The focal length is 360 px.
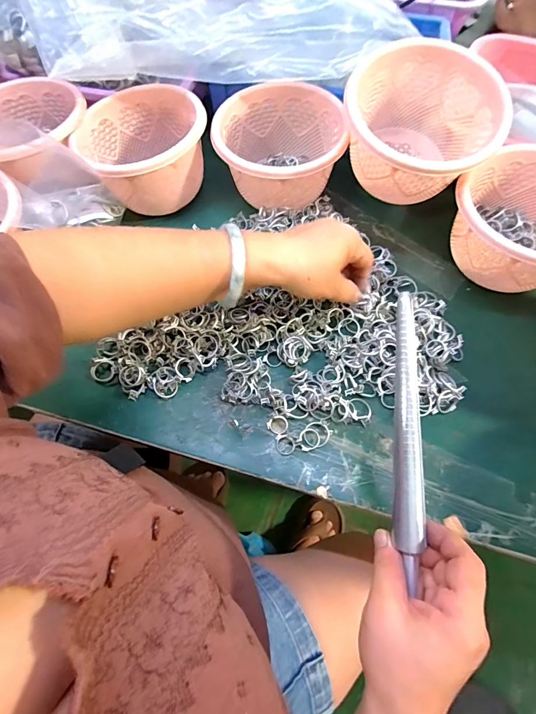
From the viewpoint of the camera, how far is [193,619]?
0.189 m

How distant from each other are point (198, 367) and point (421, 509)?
225 millimetres

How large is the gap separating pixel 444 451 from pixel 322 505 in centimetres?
65.8

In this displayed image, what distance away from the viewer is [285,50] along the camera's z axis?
15.50 inches

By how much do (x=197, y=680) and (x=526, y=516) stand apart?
0.922 ft

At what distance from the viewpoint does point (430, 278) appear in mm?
403

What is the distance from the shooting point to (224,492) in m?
0.821

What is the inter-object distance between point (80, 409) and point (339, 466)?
250mm

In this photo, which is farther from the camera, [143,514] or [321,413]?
[321,413]

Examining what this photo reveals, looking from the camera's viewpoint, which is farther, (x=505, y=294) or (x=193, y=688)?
(x=505, y=294)

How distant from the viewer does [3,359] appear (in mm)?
217

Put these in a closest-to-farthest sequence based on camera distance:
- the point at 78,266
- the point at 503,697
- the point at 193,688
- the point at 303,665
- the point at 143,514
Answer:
the point at 193,688
the point at 143,514
the point at 78,266
the point at 303,665
the point at 503,697

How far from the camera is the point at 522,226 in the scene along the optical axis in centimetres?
39.5

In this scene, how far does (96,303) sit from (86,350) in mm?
128

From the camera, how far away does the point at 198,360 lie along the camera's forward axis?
0.352 m

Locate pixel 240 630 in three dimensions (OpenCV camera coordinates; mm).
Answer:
(-16, 161, 210)

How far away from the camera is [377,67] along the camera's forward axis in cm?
35.1

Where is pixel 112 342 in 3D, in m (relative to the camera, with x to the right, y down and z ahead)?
(-0.163, -0.016, 0.374)

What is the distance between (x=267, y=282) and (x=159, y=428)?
17.1 centimetres

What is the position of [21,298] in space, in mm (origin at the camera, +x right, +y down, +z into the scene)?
(-153, -36, 223)

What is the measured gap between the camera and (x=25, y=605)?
0.472 feet

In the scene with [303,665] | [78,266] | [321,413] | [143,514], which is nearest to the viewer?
[143,514]
